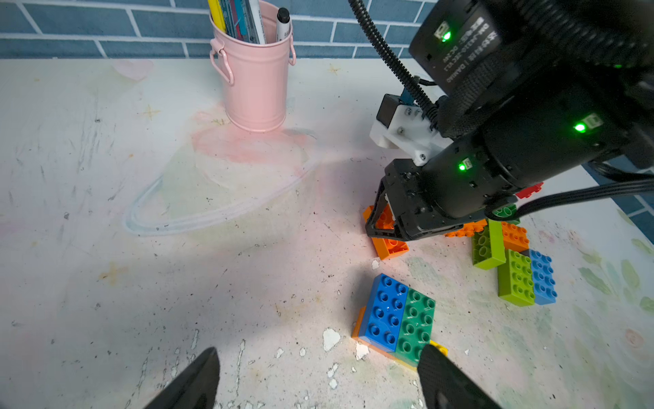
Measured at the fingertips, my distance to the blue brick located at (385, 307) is 153 mm.
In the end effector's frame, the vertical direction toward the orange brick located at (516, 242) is down.
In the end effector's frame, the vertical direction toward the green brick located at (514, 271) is down.
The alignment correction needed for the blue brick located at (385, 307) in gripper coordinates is 65 mm right and 90 mm down.
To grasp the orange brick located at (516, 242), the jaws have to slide right.
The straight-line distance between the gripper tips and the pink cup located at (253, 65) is 287 mm.
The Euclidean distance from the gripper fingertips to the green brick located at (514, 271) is 333 mm.
